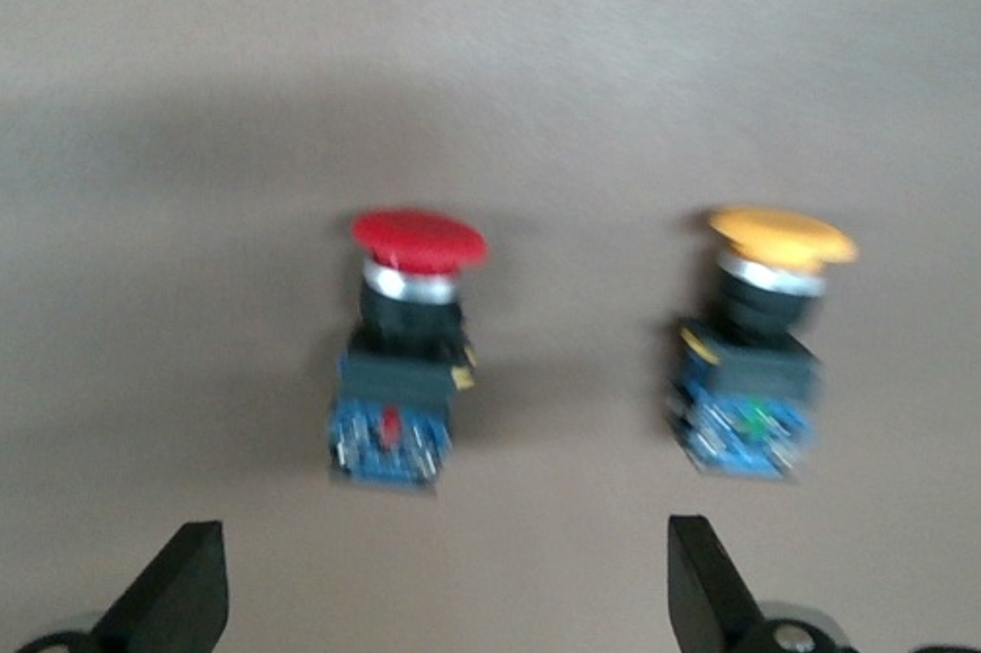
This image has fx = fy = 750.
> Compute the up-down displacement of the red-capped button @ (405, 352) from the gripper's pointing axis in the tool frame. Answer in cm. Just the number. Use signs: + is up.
+2.6
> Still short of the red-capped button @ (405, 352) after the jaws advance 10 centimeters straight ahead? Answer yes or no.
No.
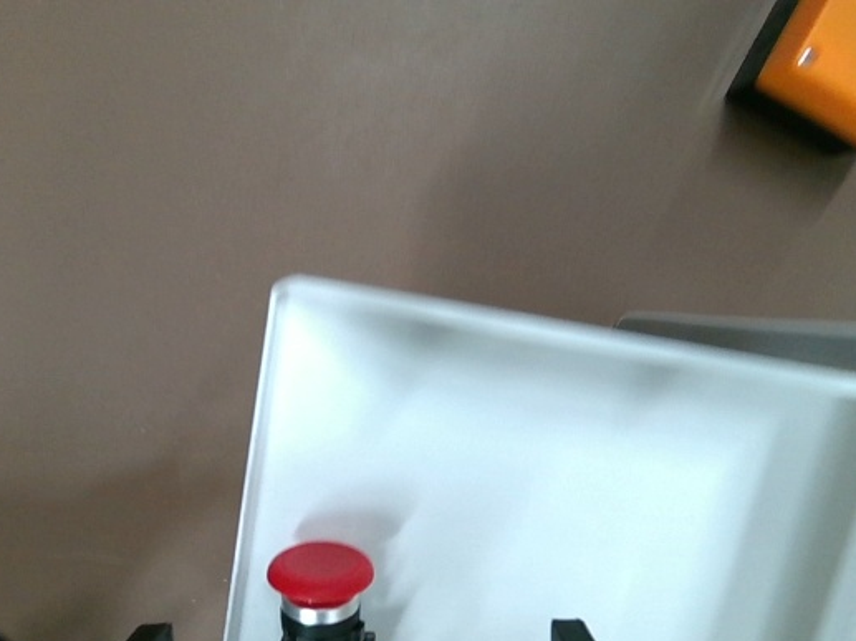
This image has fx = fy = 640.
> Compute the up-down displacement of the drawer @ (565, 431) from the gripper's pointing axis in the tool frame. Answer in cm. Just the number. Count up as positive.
+3.7
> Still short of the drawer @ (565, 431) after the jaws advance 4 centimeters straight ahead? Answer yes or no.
Yes.
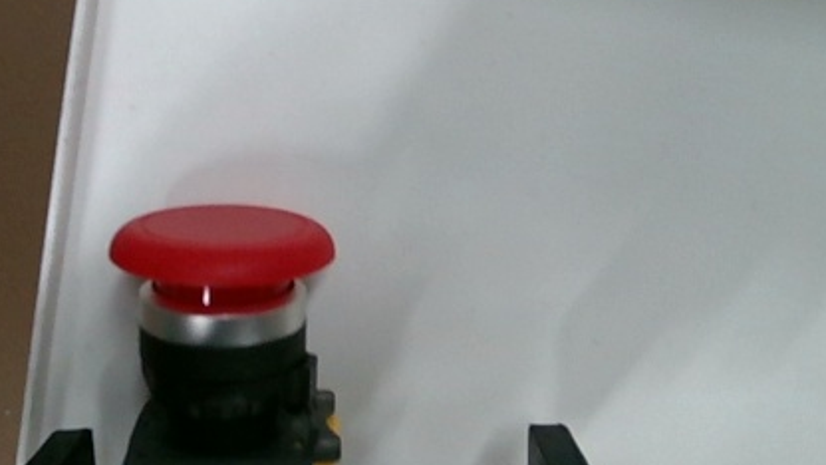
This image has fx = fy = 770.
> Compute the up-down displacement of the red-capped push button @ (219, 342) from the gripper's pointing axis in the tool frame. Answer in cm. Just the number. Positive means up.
+3.6
